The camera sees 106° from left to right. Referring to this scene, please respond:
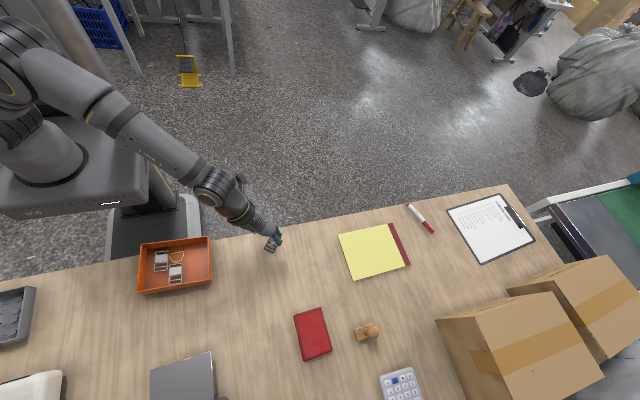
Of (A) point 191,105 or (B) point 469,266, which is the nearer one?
(B) point 469,266

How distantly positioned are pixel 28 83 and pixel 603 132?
501.1cm

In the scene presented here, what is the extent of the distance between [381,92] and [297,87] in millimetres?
900

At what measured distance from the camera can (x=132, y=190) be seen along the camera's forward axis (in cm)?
63.3

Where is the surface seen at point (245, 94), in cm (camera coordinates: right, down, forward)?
(-65.5, -92.7, 213.3)

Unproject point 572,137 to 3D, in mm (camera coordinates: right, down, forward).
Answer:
(3051, -755, 2932)

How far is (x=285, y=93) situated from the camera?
224.6 cm

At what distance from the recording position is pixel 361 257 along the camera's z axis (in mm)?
764

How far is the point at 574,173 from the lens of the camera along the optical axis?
2589 millimetres

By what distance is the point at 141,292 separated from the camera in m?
0.581

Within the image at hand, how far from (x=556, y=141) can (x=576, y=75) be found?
895 millimetres

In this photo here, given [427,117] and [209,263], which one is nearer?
[209,263]

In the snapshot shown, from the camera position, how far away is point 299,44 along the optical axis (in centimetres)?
267.1

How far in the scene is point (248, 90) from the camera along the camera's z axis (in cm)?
216.4

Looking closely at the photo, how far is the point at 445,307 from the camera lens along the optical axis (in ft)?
2.466

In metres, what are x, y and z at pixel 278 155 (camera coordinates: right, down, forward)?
(-0.323, -0.347, 1.891)

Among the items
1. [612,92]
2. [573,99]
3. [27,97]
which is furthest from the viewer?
[573,99]

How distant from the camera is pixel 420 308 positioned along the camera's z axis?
2.407ft

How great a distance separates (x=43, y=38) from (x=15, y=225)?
1624mm

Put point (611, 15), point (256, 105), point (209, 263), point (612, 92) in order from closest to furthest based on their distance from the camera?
point (209, 263) < point (256, 105) < point (612, 92) < point (611, 15)

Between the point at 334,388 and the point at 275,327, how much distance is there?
7.99 inches

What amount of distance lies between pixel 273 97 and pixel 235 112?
388mm

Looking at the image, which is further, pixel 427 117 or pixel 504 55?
pixel 504 55
